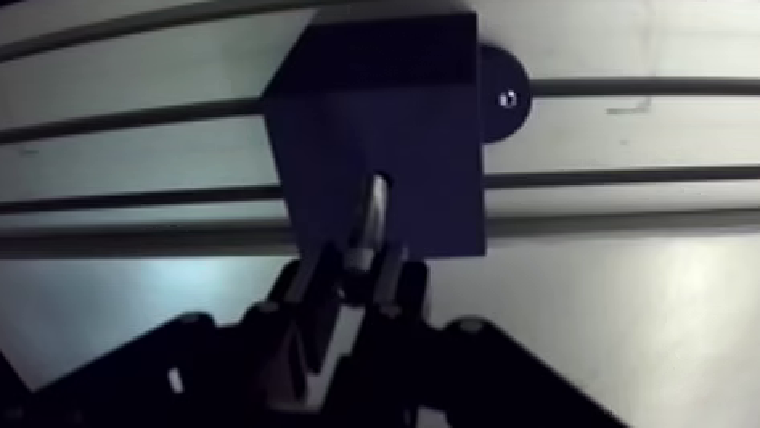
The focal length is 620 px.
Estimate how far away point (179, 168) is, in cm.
29.7
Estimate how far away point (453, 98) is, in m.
0.201
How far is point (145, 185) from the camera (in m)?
0.303
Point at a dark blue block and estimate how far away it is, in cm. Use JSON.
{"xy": [371, 92], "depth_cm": 19.9}
